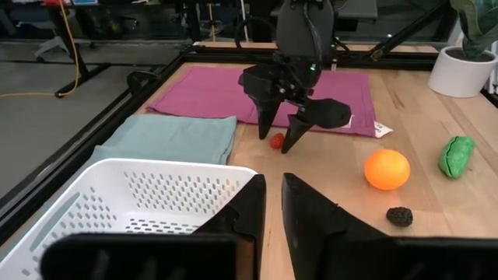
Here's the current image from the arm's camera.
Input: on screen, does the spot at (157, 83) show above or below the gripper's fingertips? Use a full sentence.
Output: The spot at (157, 83) appears above the gripper's fingertips in the photo.
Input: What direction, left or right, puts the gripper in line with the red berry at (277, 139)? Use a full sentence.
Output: To grasp the red berry at (277, 139), the jaws have to slide right.
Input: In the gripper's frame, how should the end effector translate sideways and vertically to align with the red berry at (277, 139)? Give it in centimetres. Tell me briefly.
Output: Move the gripper 3 cm right and 8 cm down.
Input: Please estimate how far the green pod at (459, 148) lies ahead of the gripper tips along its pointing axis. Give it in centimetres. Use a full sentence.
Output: The along-axis distance from the fingertips to the green pod at (459, 148) works out to 24 cm.
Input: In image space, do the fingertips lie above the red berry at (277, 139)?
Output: No.
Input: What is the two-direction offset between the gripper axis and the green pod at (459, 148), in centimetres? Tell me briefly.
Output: Go 29 cm right and 8 cm down.
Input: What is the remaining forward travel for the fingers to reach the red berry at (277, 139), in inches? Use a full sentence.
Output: Along the gripper's pointing direction, the red berry at (277, 139) lies ahead of the fingertips by 12 in.
